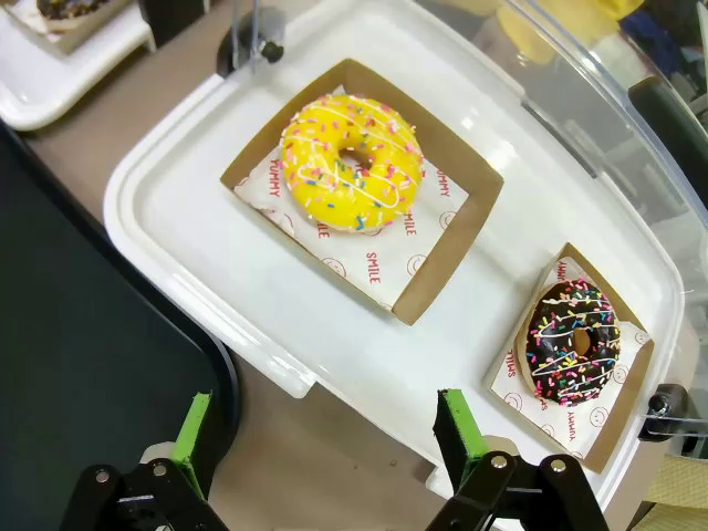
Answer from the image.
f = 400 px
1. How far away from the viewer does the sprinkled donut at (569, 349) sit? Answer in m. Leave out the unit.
0.248
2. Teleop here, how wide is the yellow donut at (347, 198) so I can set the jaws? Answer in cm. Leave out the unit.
8.9
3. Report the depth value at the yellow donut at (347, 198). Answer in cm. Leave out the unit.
23.2
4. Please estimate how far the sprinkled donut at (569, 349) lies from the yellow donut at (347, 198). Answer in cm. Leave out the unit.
18.1
